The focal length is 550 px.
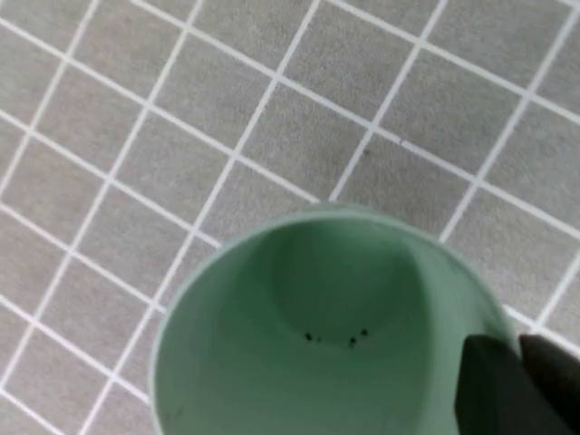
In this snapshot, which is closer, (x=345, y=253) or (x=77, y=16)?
(x=345, y=253)

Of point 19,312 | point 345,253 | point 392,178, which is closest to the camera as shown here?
point 345,253

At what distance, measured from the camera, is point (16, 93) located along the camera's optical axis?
0.288 metres

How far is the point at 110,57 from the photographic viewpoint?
27.8 cm

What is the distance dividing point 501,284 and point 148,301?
16.6 centimetres

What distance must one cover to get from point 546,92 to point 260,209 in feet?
0.447

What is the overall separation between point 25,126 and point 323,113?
6.10 inches

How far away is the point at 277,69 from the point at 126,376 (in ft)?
0.551

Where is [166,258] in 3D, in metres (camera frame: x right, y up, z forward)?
(-0.060, -0.014, 0.272)

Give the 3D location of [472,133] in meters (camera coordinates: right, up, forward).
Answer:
(0.082, 0.043, 0.246)

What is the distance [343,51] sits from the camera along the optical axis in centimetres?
25.7

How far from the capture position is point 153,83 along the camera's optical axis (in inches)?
10.79

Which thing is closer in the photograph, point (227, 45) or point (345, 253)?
point (345, 253)

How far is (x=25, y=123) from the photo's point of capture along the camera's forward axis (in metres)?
0.287

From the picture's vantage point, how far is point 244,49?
0.872ft

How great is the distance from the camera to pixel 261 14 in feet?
0.868

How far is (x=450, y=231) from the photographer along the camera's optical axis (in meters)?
0.247
